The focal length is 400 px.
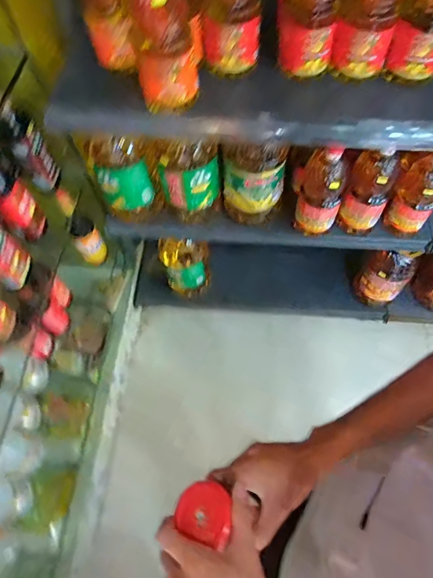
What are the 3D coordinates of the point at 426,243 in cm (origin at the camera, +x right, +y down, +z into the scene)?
(56.8, -12.5, 103.1)

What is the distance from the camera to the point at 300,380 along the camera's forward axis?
5.365 ft

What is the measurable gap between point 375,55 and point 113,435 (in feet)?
4.668

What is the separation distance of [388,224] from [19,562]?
1245mm

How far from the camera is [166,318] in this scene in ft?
5.232

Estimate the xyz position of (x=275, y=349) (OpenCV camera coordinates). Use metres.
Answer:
(0.247, 0.239, 1.627)

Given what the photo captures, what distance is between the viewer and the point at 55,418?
4.122ft

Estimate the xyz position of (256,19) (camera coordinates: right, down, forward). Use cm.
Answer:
(7.4, -49.2, 68.9)

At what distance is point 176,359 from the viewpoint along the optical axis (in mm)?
1639

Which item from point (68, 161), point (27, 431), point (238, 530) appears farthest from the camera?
point (27, 431)

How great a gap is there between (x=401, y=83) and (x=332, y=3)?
0.718 feet

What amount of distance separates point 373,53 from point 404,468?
2.281ft

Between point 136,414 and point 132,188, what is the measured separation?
3.078ft

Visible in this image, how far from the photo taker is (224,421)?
1674 millimetres

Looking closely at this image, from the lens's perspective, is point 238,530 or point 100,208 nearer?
point 238,530

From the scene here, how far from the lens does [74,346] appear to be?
129.0 cm

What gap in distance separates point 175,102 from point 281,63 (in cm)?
23.4

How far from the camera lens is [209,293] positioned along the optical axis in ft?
4.844

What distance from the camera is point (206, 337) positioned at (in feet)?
5.350

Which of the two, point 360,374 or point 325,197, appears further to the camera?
point 360,374

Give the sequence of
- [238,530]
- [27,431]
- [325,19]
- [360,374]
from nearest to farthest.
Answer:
[238,530]
[325,19]
[27,431]
[360,374]

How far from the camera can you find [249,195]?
38.55 inches

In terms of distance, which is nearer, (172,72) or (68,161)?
(172,72)
